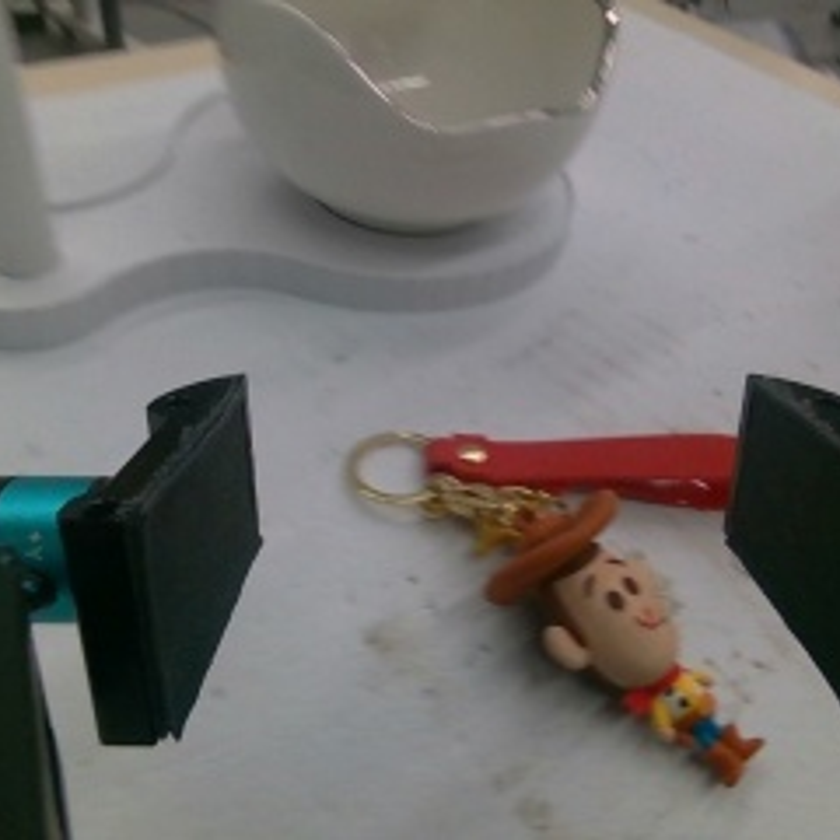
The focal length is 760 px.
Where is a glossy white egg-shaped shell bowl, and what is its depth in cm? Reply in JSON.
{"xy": [386, 127], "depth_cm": 22.3}
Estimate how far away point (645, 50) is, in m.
0.503
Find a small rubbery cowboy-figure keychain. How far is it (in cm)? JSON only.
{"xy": [593, 589], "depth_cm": 17.6}
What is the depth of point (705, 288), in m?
0.314
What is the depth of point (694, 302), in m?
0.306
